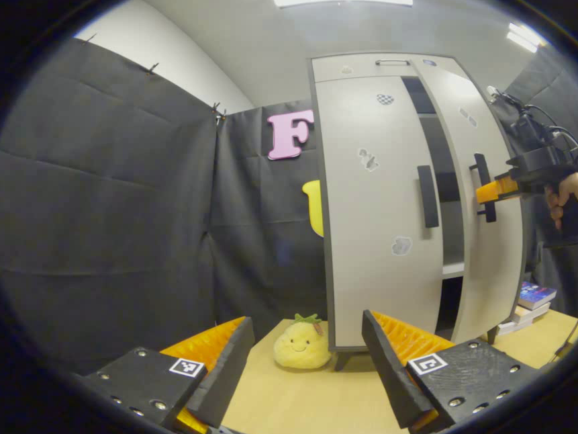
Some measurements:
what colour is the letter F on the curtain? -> Pinkish purple
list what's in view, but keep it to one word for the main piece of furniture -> Cabinet
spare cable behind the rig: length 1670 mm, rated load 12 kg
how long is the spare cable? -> 1670 mm
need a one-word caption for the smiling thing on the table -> Plushie
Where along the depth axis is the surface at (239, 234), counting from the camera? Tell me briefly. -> Around 116.6 centimeters.
